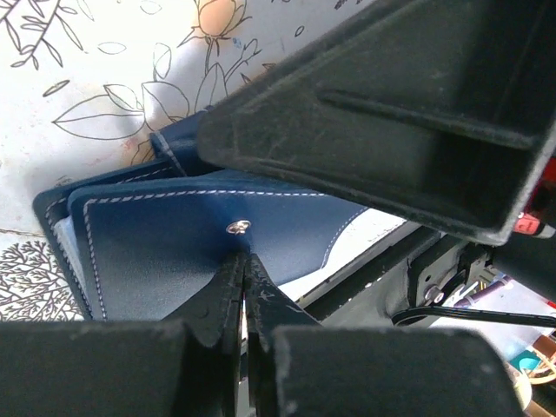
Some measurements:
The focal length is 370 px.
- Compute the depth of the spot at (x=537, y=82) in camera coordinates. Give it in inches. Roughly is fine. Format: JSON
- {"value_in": 3}
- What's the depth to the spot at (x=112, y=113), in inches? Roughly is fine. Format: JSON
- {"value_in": 4}
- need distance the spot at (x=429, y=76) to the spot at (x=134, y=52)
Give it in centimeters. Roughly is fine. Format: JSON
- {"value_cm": 8}
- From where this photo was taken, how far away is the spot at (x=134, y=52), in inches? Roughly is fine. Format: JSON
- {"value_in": 4}
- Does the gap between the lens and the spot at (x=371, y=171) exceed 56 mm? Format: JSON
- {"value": true}
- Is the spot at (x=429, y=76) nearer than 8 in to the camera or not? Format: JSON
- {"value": true}
